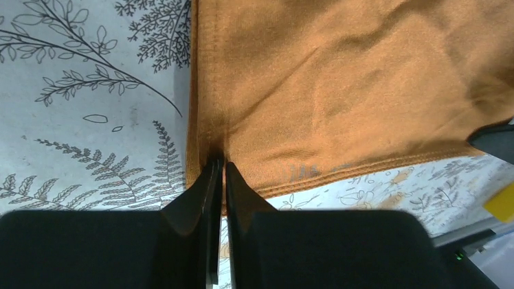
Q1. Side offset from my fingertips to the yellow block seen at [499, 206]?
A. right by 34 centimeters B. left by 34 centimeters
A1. A. right by 34 centimeters

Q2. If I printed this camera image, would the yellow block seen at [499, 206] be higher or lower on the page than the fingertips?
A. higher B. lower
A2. B. lower

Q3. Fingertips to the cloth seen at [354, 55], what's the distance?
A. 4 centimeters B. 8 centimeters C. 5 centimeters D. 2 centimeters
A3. B. 8 centimeters

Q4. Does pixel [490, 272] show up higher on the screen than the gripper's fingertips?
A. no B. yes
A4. A. no

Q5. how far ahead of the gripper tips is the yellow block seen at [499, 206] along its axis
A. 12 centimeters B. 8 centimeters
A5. B. 8 centimeters

